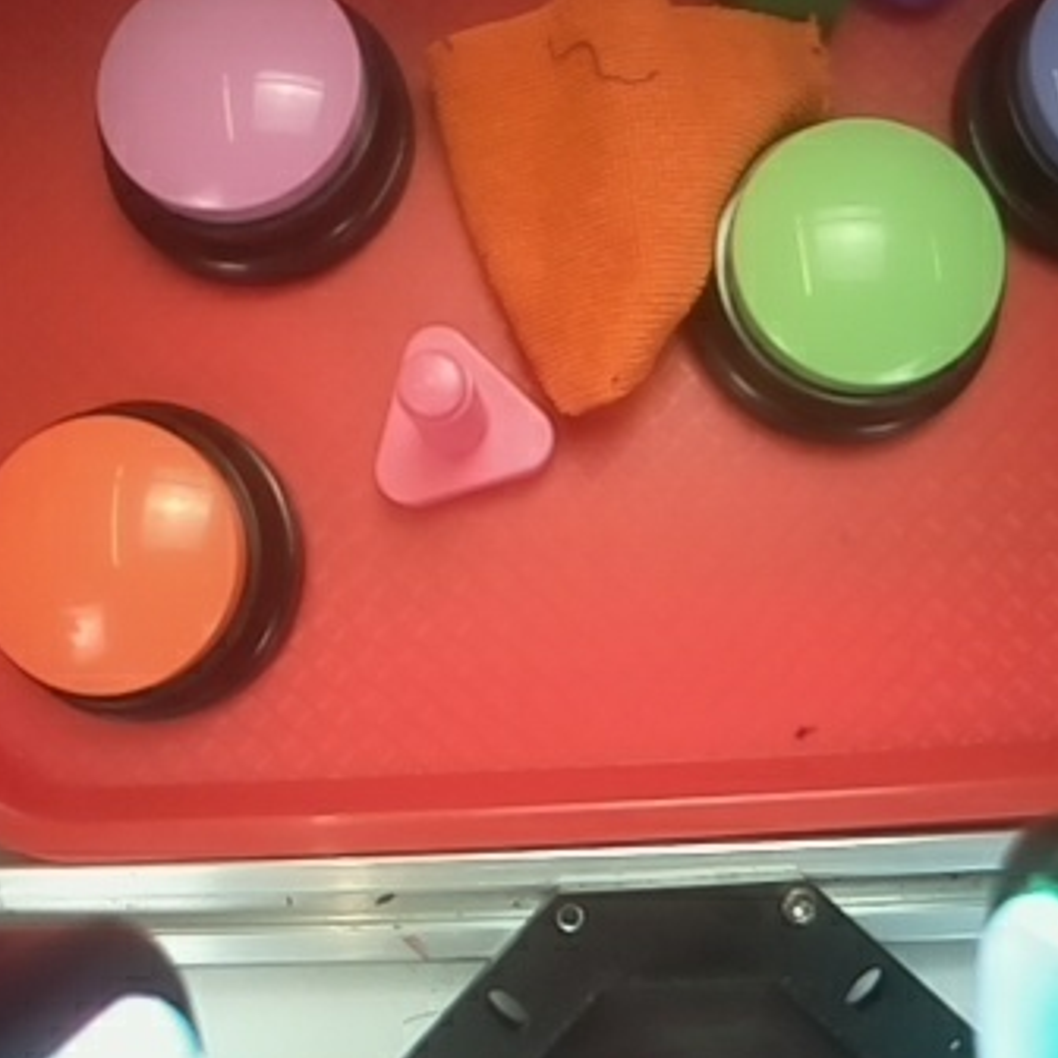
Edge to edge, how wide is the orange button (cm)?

7.1

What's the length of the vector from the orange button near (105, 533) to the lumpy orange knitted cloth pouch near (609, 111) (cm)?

16.2

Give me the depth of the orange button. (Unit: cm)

25.8

